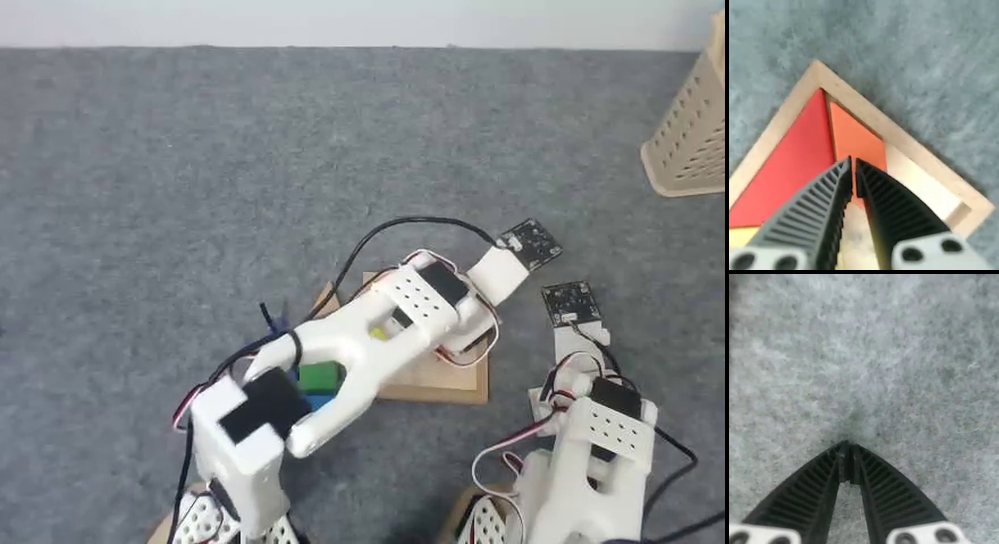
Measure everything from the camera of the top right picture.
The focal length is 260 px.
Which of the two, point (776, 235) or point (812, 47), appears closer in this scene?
point (776, 235)

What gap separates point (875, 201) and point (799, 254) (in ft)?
0.111

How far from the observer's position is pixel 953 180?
0.130 meters

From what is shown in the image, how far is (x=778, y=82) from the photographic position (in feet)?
0.433

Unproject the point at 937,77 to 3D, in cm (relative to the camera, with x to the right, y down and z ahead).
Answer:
(3.7, -2.9, 12.7)

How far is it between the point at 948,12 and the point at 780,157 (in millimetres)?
108

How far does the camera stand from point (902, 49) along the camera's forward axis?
4.91 inches

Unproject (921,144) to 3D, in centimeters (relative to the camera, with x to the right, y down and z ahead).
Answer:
(3.1, 0.5, 13.6)

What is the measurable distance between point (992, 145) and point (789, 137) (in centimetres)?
10.5

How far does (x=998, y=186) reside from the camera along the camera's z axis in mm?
139

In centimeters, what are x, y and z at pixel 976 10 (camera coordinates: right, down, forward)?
(5.2, -5.8, 11.8)

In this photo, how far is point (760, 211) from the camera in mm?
141

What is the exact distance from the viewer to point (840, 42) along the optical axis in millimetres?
125

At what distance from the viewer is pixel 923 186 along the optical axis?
13.9 centimetres

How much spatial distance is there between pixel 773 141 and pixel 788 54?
45 mm

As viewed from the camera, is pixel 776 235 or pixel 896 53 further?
pixel 896 53

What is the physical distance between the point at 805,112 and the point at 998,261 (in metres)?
0.141

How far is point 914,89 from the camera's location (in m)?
0.129

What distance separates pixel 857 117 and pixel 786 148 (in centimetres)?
3.9

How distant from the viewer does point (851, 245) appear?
0.493 feet

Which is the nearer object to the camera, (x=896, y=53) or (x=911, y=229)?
(x=911, y=229)
